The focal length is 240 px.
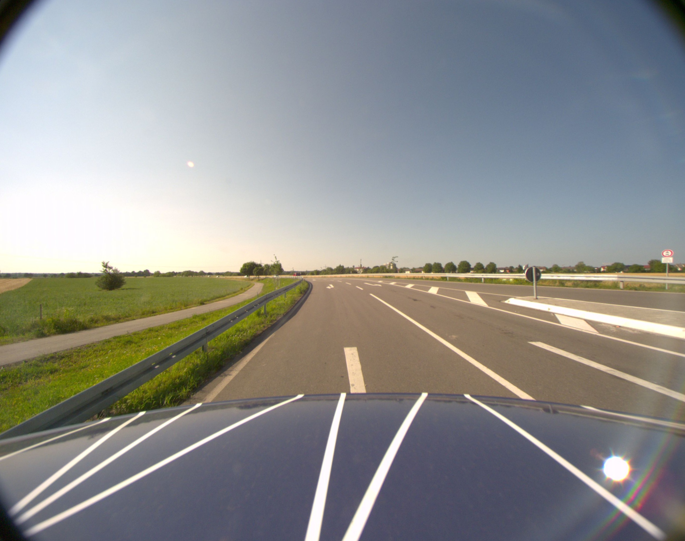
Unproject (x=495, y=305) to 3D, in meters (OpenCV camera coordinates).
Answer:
(6.07, 1.30, 9.60)

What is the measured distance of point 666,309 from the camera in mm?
7748

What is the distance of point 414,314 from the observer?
8408 mm

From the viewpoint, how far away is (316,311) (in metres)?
9.85

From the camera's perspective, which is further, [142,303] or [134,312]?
[142,303]

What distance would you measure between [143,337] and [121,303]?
18.5m

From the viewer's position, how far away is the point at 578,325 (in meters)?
6.28

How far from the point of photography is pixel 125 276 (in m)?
57.5

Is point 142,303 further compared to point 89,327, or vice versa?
point 142,303

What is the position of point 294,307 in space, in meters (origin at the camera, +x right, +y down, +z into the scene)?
(-2.25, 1.56, 11.05)

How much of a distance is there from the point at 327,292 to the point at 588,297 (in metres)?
13.8

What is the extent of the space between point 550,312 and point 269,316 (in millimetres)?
9346

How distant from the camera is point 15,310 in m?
17.9

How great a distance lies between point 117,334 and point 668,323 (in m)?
17.8

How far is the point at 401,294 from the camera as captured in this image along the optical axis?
1432cm

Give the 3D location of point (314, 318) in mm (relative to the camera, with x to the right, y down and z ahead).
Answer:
(-1039, 1592, 8501)

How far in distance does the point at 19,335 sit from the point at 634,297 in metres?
25.7

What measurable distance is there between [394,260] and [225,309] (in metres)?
33.9

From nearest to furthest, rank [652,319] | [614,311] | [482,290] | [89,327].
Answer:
[652,319] → [614,311] → [89,327] → [482,290]

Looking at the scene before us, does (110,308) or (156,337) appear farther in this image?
(110,308)

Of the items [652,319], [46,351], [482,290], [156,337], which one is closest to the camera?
[652,319]

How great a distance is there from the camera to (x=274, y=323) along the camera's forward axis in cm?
767

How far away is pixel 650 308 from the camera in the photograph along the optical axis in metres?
7.98
